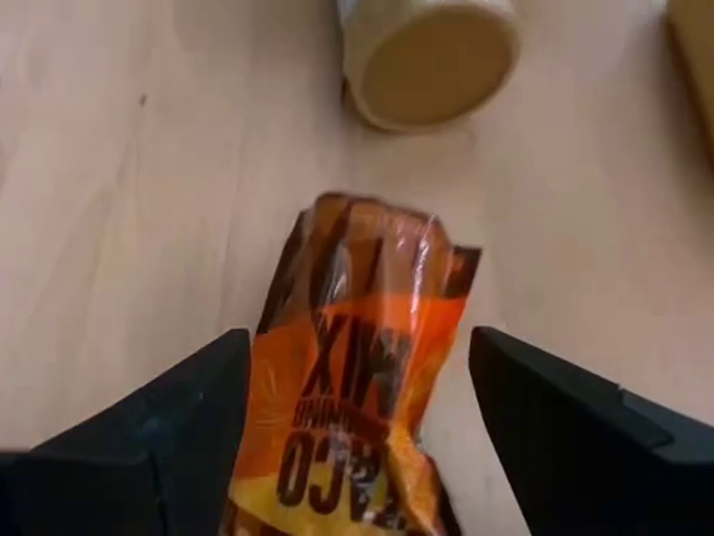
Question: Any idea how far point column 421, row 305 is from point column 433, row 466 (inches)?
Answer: 1.7

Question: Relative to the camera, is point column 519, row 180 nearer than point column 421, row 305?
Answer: No.

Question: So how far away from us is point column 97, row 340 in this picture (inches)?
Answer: 6.2

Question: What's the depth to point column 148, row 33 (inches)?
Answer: 8.9

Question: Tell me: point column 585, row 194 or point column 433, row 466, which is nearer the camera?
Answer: point column 433, row 466

